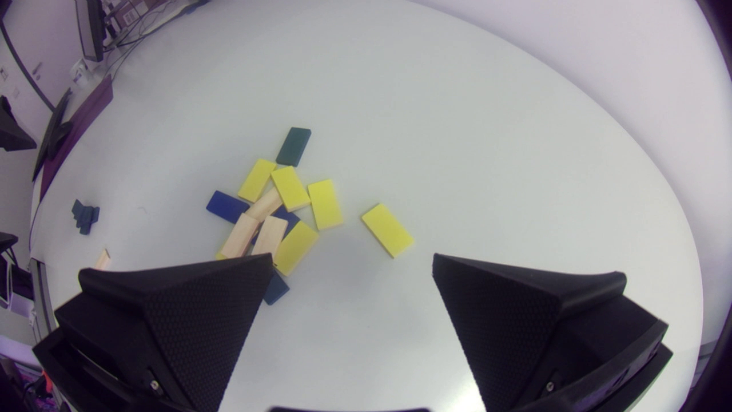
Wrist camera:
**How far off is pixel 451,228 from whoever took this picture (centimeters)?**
The camera is 20.2 cm from pixel 451,228.

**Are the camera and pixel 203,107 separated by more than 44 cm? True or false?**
false

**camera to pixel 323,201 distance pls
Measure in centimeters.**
About 21.3 cm.

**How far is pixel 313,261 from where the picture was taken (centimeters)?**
About 19.6 cm.

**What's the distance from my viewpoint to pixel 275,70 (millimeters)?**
Roughly 309 mm from the viewpoint.

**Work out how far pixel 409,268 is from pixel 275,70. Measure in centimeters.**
Just about 29.0 cm.

